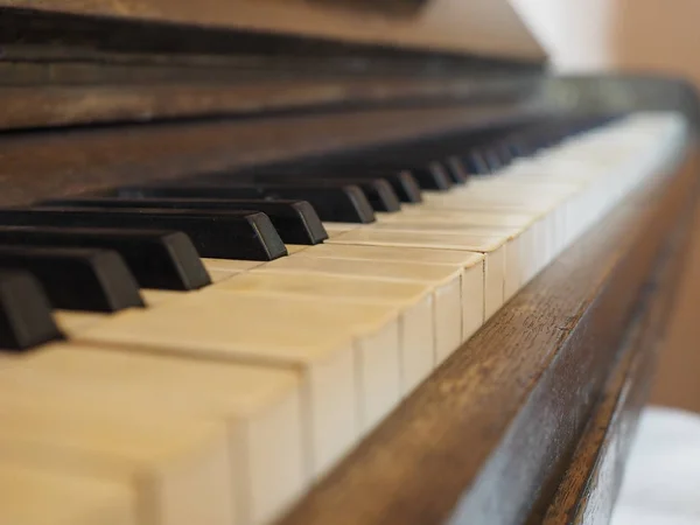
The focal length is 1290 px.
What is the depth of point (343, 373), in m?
0.256
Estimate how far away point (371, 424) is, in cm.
26.6
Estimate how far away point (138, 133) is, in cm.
42.7
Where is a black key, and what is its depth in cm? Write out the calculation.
Position in the image: (278, 212)
Edges: (47, 201), (322, 224)
Span in pixels = √((322 - 47)² + (224 - 201)²) = 276 px
Actual span ≈ 7.5 cm
Distance from the camera = focal length × actual span / span in pixels = 1290 × 7.5 / 276 = 35.1 cm
